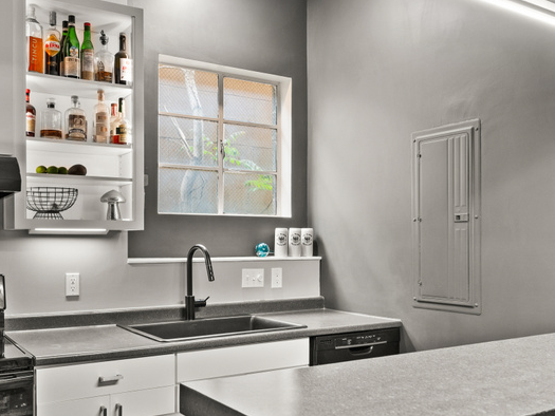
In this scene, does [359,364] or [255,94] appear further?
[255,94]

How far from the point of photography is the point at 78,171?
2.66 meters

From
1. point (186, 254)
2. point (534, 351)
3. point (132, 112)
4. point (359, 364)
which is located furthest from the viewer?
point (186, 254)

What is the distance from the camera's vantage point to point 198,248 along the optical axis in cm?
302

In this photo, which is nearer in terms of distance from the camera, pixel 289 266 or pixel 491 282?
pixel 491 282

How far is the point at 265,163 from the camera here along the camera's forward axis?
3.90 meters

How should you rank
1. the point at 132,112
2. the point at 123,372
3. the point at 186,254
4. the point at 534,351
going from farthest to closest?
the point at 186,254 → the point at 132,112 → the point at 123,372 → the point at 534,351

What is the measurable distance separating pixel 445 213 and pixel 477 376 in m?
2.23

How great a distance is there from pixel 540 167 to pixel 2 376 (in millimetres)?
2445

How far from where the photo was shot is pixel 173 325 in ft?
9.91

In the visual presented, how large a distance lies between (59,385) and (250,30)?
8.44ft

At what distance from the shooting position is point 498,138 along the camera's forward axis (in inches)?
115

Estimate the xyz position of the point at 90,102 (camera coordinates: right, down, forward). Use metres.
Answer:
(-0.99, -0.56, 2.89)

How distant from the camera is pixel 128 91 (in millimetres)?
2837

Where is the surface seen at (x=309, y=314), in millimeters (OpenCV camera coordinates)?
(180, 661, 3548)

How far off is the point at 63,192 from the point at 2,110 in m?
0.47

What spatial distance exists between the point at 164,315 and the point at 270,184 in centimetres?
128

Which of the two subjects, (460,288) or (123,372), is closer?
(123,372)

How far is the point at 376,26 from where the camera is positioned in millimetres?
3563

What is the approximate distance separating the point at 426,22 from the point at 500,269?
1.38m

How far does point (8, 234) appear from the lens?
2566mm

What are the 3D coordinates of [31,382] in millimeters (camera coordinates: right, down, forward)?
(-934, 666, 1995)

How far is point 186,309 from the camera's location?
3085mm
